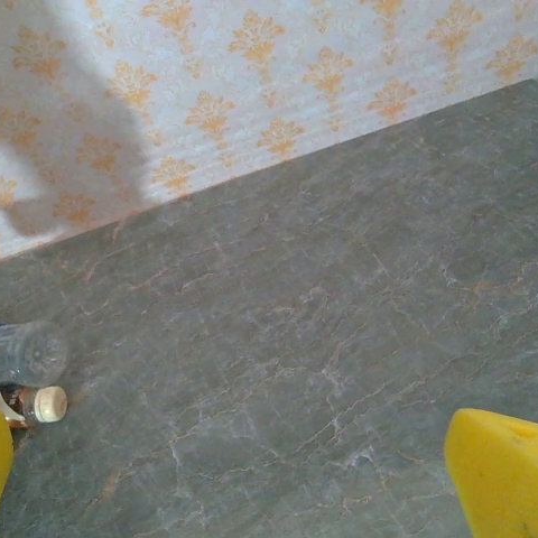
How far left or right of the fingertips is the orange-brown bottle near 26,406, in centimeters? left: 18.6 centimeters
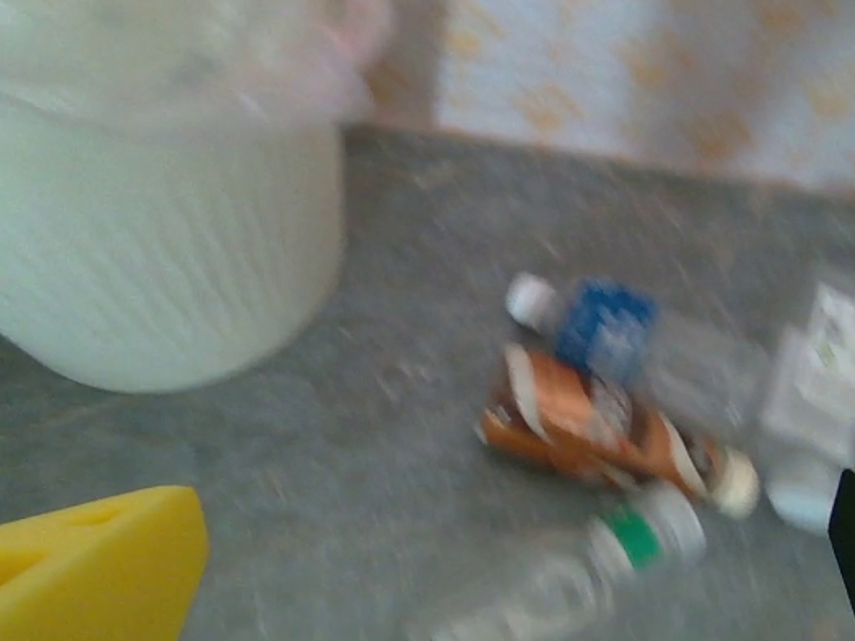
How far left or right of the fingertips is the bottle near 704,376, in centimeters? right: 10.9 centimeters
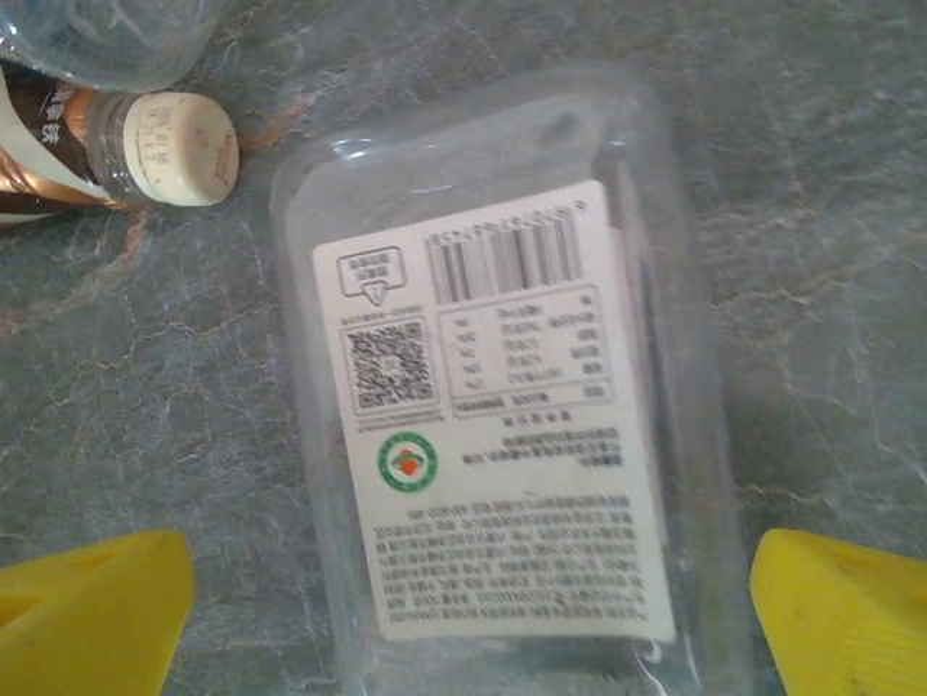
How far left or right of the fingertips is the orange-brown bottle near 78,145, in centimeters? left: 11.0 centimeters
